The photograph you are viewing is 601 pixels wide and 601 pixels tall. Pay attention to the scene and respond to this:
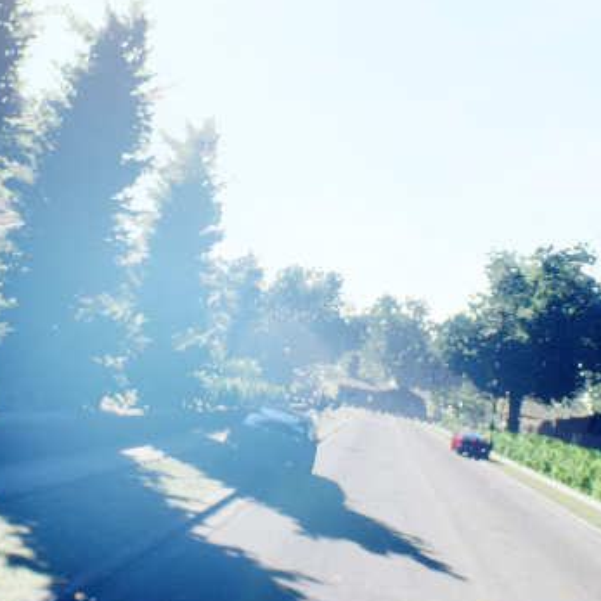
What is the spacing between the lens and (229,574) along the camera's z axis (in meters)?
7.03

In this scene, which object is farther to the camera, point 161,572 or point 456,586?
point 456,586

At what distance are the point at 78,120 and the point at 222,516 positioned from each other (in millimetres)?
9140

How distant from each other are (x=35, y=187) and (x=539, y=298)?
2535 inches

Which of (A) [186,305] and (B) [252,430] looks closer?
(B) [252,430]

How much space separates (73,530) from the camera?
6.74 meters

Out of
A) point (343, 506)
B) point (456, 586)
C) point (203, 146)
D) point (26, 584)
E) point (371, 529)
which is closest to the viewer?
point (26, 584)

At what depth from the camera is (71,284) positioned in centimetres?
1249

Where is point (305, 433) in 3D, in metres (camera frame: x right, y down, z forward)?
(0.01, 3.12, 13.98)

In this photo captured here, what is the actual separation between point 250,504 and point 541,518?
36.2ft

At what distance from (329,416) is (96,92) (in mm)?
43699

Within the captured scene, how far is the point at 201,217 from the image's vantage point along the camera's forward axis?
62.6 feet

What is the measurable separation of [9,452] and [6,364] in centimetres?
238

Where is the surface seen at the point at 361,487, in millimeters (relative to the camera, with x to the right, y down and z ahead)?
(1490, 4948, 16088)

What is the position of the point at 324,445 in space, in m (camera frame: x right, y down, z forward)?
(0.83, 6.15, 25.37)

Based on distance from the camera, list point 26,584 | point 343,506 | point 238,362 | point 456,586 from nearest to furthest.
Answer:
point 26,584, point 456,586, point 343,506, point 238,362

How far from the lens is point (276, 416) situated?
1432 centimetres

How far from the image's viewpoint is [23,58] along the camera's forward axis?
8973mm

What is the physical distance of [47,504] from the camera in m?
7.44

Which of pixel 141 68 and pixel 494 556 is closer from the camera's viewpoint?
pixel 494 556

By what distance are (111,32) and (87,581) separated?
11.8 meters

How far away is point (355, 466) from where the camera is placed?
20.4m

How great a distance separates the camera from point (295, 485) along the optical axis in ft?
41.4
